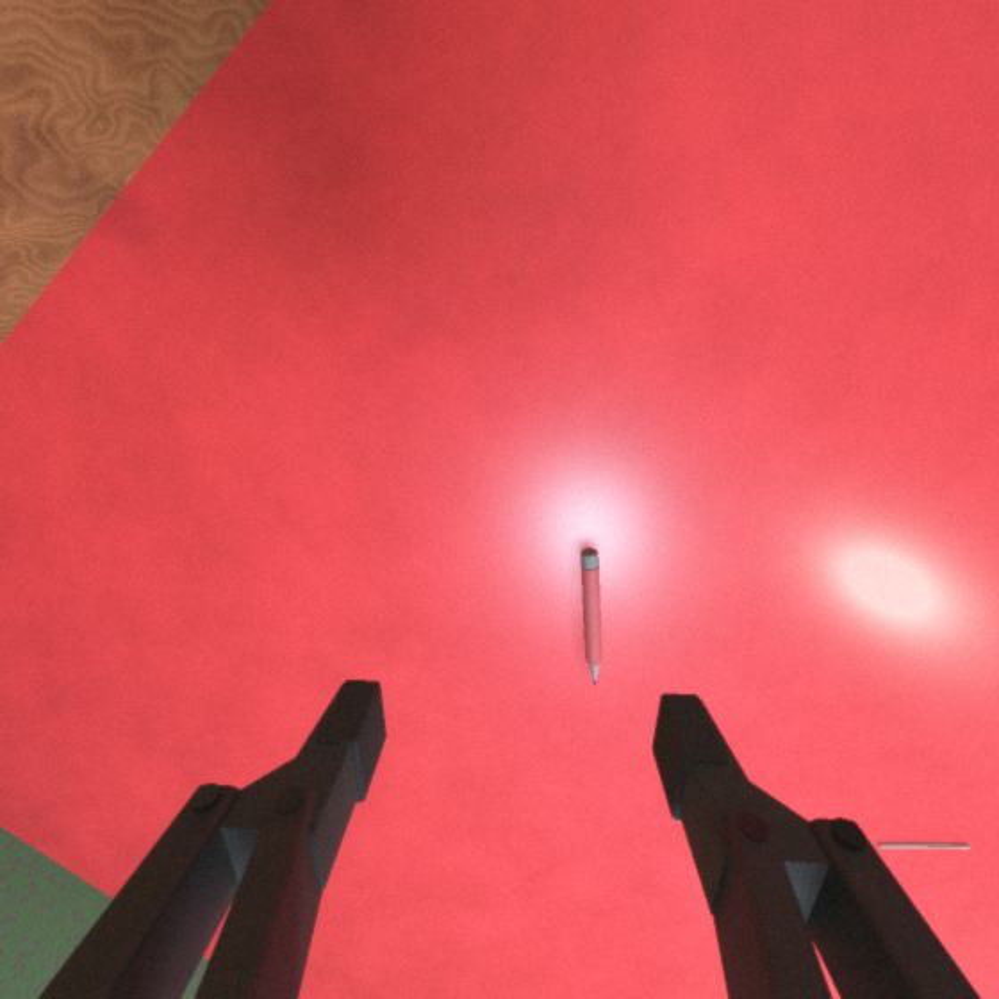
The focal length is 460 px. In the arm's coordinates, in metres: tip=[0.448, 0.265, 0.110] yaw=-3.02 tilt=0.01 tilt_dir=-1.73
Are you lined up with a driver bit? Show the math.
Driver bit: pixel (923, 846)
Going straight down, the gripper lands at: (521, 487)
Error right in the image ≈ 0.308 m
Error up in the image ≈ -0.278 m
Image right, in the arm's axes = (cos(yaw), sin(yaw)) = (cos(-3.02), sin(-3.02)) = (-0.993, -0.121)
Image up, in the arm's axes = (-sin(yaw), cos(yaw)) = (0.121, -0.993)
Move = error right × image right + error up × image up = 0.308 × (-0.993, -0.121) + (-0.278) × (0.121, -0.993) = (-0.339, 0.239) m
New position = tip + move = (0.448, 0.265) + (-0.339, 0.239) = (0.109, 0.504) m
Distance to move = √((-0.339)² + 0.239²) = 0.415 m
Lined up (within 0.02 m)? 0.415 ≥ 0.02, so no
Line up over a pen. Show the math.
Pen: pixel (591, 609)
Going straight down, the gripper lands at: (521, 487)
Error right in the image ≈ 0.043 m
Error up in the image ≈ -0.074 m
Image right, in the arm's axes = (cos(yaw), sin(yaw)) = (cos(-3.02), sin(-3.02)) = (-0.993, -0.121)
Image up, in the arm's axes = (-sin(yaw), cos(yaw)) = (0.121, -0.993)
Move = error right × image right + error up × image up = 0.043 × (-0.993, -0.121) + (-0.074) × (0.121, -0.993) = (-0.052, 0.068) m
New position = tip + move = (0.448, 0.265) + (-0.052, 0.068) = (0.396, 0.333) m
Distance to move = √((-0.052)² + 0.068²) = 0.086 m
Lined up before moving (within 0.02 m)? 0.086 ≥ 0.02, so no
